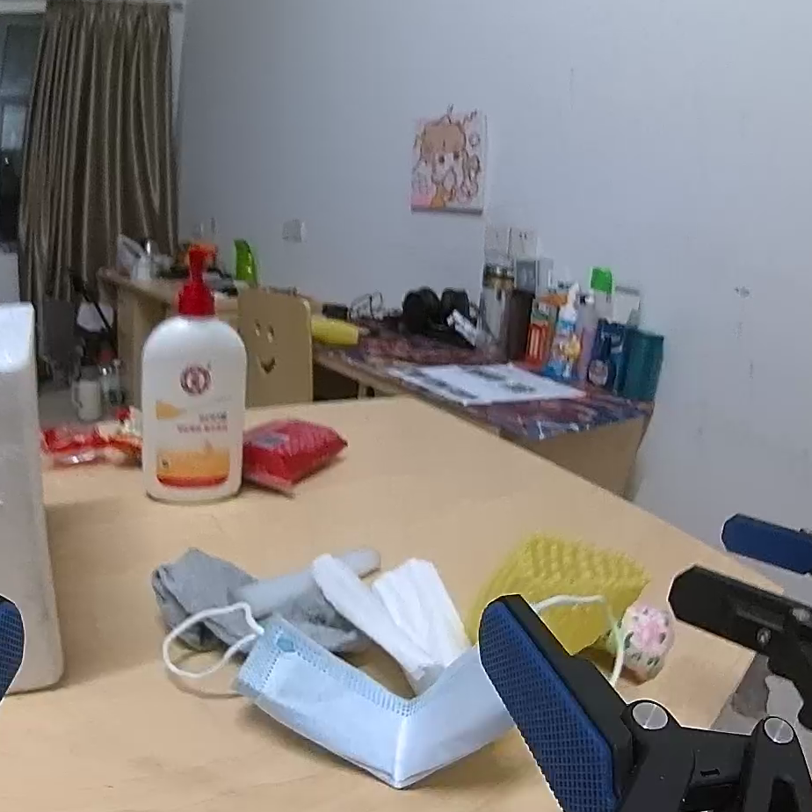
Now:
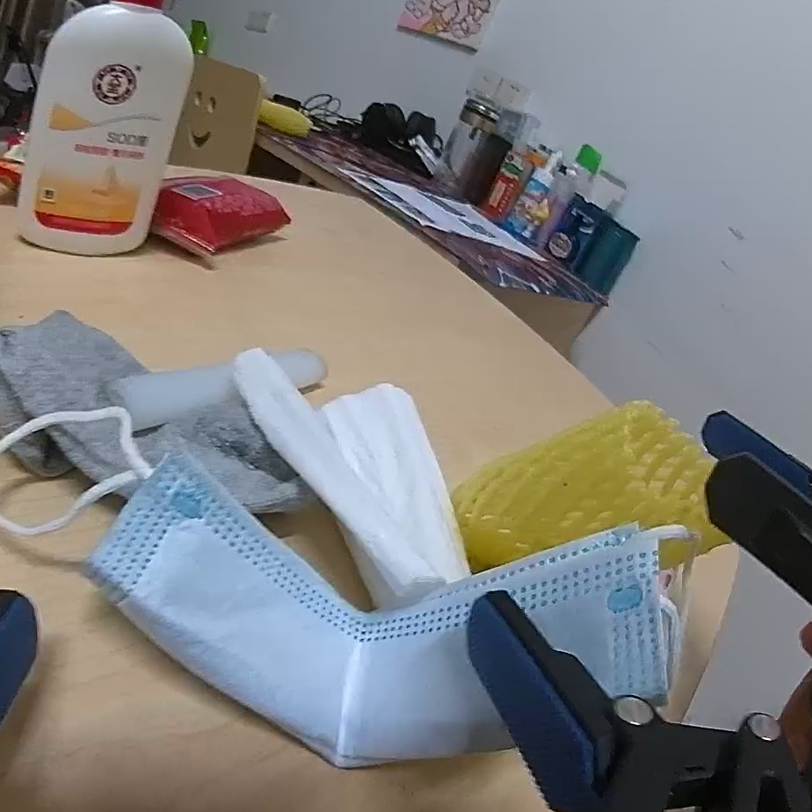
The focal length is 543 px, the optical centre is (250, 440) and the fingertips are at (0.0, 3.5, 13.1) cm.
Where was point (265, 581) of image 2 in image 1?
[337, 683]
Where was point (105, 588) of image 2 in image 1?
[246, 696]
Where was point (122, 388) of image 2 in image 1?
[243, 593]
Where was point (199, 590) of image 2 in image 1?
[298, 689]
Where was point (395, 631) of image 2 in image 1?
[420, 703]
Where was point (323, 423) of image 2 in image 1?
[374, 593]
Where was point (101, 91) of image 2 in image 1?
[187, 387]
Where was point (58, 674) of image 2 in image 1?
[224, 753]
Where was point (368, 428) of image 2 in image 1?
[402, 590]
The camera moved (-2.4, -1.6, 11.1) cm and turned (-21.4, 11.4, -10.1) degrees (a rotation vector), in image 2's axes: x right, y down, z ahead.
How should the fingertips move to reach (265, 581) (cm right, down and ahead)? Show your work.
In image 1: (337, 683)
Lens distortion: too large to triangulate
Depth ≈ 13.4 cm
Right of the camera = (x − centre x) × depth ÷ focal length = (265 − 250) × 13.4 ÷ 543 = 0.4 cm
Down from the camera = (y − centre y) × depth ÷ focal length = (581 − 440) × 13.4 ÷ 543 = 3.5 cm
Offset = (right, down, depth) − fingertips = (0.4, 3.5, 13.4) − (0.0, 3.5, 13.1) = (0.4, 0.0, 0.3) cm
Is that point where the fingertips would close? yes
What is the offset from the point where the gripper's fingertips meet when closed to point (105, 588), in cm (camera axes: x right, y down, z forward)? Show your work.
In image 1: (246, 696)
Lens distortion: too large to triangulate
Depth ≈ 11.5 cm
Right of the camera ≈ -3.3 cm
Down from the camera ≈ 3.3 cm
Offset = (right, down, depth) − fingertips = (-3.3, 3.3, 11.5) − (0.0, 3.5, 13.1) = (-3.3, -0.2, -1.6) cm
Is that point where the fingertips would close? maybe
